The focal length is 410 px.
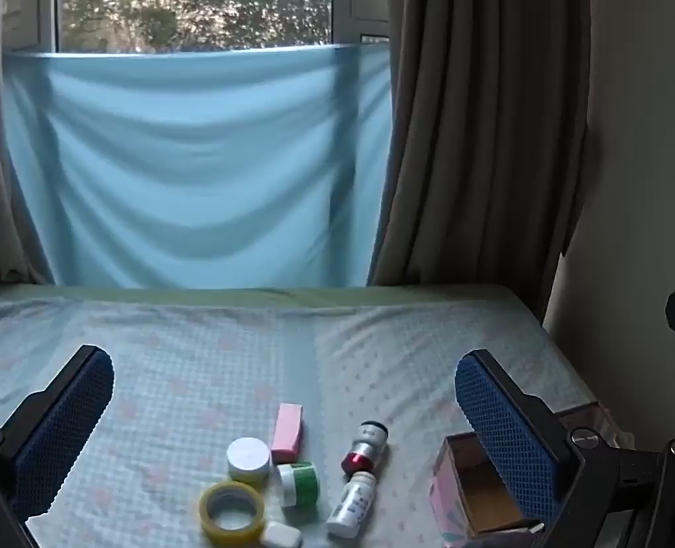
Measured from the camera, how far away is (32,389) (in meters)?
0.65

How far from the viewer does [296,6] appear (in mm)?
949

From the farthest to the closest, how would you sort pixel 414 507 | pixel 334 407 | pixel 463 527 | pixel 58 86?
pixel 58 86 → pixel 334 407 → pixel 414 507 → pixel 463 527

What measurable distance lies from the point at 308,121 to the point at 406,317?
0.59 m

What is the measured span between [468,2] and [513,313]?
77.5 centimetres

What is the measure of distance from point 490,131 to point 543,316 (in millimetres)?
598

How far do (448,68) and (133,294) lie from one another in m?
0.98

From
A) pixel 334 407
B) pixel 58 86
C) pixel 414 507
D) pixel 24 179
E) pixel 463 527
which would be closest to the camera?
pixel 463 527

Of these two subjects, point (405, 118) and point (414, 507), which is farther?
point (405, 118)

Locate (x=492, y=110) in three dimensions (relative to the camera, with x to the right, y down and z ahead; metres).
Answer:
(0.404, -0.401, 0.924)

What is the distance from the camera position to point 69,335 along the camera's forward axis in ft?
2.64

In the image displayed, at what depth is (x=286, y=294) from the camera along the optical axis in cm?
103.8

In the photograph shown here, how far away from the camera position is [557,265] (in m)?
1.11

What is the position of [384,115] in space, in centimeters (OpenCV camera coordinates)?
(14.0, -44.4, 109.3)

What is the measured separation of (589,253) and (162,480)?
1125mm

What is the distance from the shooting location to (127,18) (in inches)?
34.65

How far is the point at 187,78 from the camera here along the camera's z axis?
971mm

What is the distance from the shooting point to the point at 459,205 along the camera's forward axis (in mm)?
1065

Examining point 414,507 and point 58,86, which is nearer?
point 414,507

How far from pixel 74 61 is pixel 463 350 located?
1295 millimetres

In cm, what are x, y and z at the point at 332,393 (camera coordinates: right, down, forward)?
(-0.6, 23.3, 77.1)

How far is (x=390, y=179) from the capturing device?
101.7 centimetres

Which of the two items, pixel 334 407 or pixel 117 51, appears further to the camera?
pixel 117 51
